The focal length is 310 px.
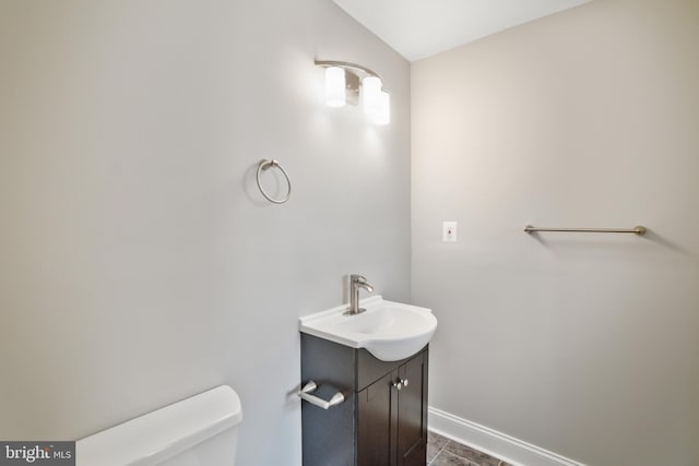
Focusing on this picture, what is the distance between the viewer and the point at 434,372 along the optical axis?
208 cm

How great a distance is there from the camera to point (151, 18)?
3.05 feet

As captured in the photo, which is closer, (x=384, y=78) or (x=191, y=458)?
(x=191, y=458)

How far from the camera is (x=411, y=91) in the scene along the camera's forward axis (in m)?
2.10

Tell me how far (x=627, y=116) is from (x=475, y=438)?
1.90 meters

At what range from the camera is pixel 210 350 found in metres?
1.08

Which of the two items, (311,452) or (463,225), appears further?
(463,225)

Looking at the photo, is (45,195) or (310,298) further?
(310,298)

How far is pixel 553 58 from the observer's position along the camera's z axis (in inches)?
63.6

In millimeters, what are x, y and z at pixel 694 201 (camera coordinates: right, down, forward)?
(1460, -134, 1330)

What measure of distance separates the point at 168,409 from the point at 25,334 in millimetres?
424

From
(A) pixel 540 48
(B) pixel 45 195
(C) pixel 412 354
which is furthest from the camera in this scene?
(A) pixel 540 48

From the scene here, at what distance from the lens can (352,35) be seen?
5.34 ft

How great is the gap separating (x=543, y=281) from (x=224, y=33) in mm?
1849

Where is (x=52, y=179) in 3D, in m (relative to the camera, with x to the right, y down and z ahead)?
(-0.73, -0.13, 0.78)

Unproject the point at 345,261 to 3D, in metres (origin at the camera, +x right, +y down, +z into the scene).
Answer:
(-0.02, 0.15, 1.63)

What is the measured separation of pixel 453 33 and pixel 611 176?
1121mm

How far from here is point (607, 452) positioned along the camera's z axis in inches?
60.4

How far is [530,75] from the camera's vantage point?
168cm

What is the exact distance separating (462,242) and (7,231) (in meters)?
1.91

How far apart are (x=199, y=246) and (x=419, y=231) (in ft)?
4.70

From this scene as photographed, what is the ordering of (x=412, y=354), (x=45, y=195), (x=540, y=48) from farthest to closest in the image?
(x=540, y=48) > (x=412, y=354) > (x=45, y=195)

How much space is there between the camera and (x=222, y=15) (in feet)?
3.61
